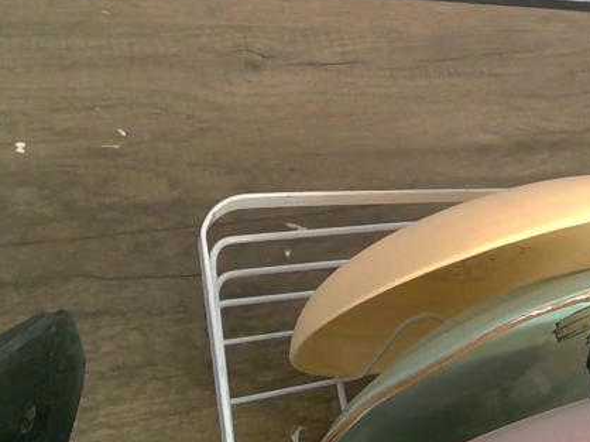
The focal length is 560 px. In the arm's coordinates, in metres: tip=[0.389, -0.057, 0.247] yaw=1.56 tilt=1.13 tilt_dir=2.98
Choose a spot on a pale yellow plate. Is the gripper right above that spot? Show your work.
Pale yellow plate: at (494, 243)
Where the gripper would land: below the image
Error right in the image ≈ 0.065 m
Error up in the image ≈ 0.051 m
Image right, in the arm's axes = (cos(yaw), sin(yaw)) = (cos(1.56), sin(1.56)) = (0.011, 1.000)
Image up, in the arm's axes = (-sin(yaw), cos(yaw)) = (-1.000, 0.011)
Move = error right × image right + error up × image up = 0.065 × (0.011, 1.000) + 0.051 × (-1.000, 0.011) = (-0.050, 0.066) m
Goal = tip + move = (0.389, -0.057) + (-0.050, 0.066) = (0.339, 0.009) m
Distance to move = √((-0.050)² + 0.066²) = 0.083 m
Lined up (within 0.02 m)? 0.083 ≥ 0.02, so no
